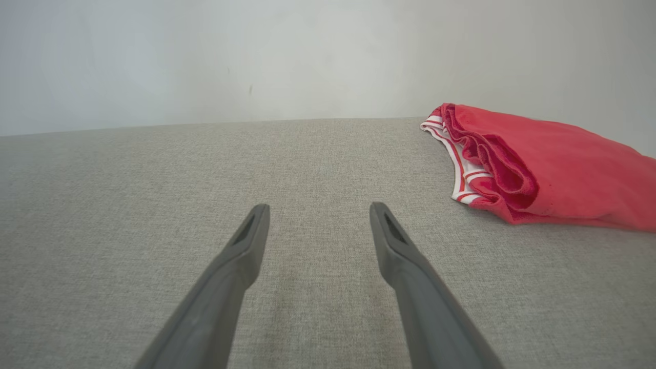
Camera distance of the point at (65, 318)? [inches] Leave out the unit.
5.3
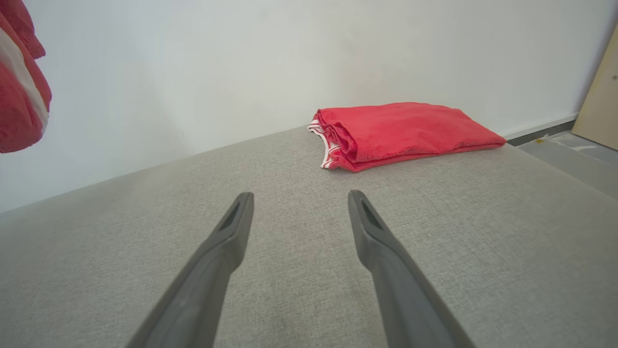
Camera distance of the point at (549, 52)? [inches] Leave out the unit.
25.4
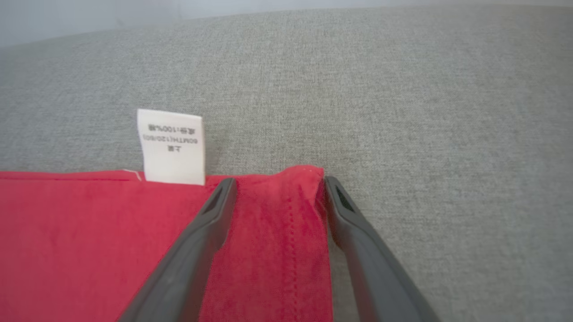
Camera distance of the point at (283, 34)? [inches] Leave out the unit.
6.2
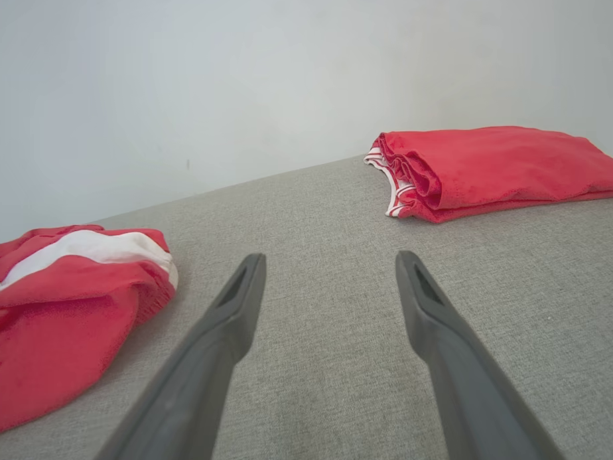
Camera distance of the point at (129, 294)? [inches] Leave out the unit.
7.7
